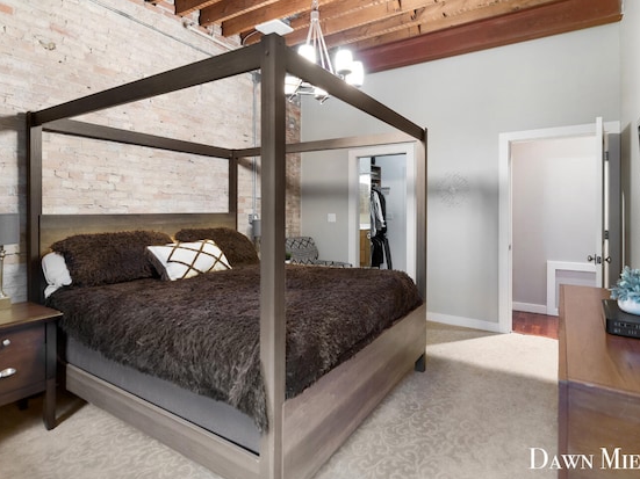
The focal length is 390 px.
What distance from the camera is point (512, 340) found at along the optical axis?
3685 millimetres

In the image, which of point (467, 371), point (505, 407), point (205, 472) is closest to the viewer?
point (205, 472)

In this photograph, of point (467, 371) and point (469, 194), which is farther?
point (469, 194)

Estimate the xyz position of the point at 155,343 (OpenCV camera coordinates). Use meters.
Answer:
(-0.74, 0.47, 1.74)

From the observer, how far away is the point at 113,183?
10.2ft

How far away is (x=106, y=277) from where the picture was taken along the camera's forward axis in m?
2.56

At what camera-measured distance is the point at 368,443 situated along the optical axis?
2.02 meters

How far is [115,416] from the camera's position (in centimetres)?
207

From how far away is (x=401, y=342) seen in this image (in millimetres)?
2567

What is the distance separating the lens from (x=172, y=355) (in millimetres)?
1673

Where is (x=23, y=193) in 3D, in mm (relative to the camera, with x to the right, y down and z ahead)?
(-1966, -309, 2590)

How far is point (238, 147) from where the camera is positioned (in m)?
4.31

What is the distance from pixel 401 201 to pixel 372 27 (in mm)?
3040

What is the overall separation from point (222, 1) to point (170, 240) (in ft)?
7.49

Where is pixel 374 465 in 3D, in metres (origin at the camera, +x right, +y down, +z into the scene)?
(0.26, 1.06, 1.84)

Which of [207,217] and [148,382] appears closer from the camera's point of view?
[148,382]

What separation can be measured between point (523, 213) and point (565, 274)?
2.81 feet

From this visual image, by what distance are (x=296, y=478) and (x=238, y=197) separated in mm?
3213

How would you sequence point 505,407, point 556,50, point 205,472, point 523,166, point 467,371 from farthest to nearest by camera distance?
point 523,166 → point 556,50 → point 467,371 → point 505,407 → point 205,472

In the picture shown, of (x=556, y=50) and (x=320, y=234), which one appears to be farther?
(x=320, y=234)

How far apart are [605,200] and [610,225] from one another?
259 millimetres

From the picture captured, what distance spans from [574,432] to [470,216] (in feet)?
10.5

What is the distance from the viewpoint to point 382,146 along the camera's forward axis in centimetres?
453
